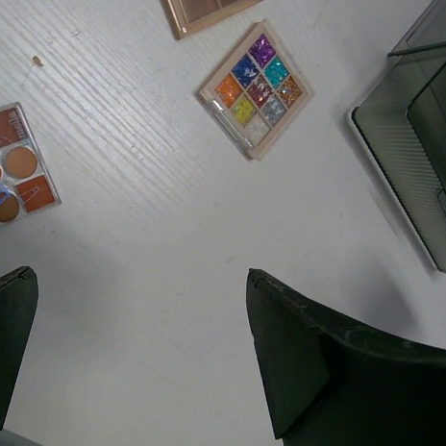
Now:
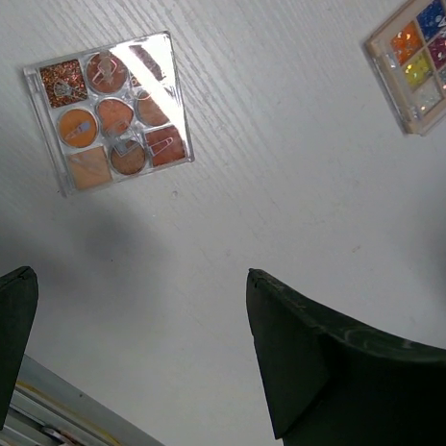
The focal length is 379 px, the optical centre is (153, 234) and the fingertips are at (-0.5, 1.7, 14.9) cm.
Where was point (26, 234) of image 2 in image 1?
out of view
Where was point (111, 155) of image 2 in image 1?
out of view
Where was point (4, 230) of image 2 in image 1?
out of view
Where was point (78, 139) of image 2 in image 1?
out of view
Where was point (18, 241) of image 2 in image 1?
out of view
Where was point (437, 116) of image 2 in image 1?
[269, 144]
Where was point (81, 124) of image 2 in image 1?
out of view
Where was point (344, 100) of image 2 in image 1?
[189, 138]
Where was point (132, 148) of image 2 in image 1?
[3, 199]
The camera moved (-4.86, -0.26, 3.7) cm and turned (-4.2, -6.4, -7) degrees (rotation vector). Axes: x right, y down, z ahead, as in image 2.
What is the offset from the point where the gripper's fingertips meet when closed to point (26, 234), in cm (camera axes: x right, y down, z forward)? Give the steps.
Same point in image 1: out of view, so can't triangulate
Estimated depth ≈ 20.3 cm
Right of the camera = (x − centre x) × depth ÷ focal length = (26 − 153) × 20.3 ÷ 379 = -6.8 cm
Down from the camera = (y − centre y) × depth ÷ focal length = (234 − 234) × 20.3 ÷ 379 = 0.0 cm
From the fingertips = (right, down, depth) − fingertips = (-6.8, 0.0, 20.3) − (-0.5, 1.7, 14.9) = (-6.3, -1.7, 5.4) cm
Between the fingers? no
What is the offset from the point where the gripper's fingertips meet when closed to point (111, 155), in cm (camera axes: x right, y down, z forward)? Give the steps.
Same point in image 1: out of view, so can't triangulate
Estimated depth ≈ 19.6 cm
Right of the camera = (x − centre x) × depth ÷ focal length = (111 − 153) × 19.6 ÷ 379 = -2.2 cm
Down from the camera = (y − centre y) × depth ÷ focal length = (155 − 234) × 19.6 ÷ 379 = -4.1 cm
From the fingertips = (right, down, depth) − fingertips = (-2.2, -4.1, 19.6) − (-0.5, 1.7, 14.9) = (-1.7, -5.8, 4.7) cm
Between the fingers? no
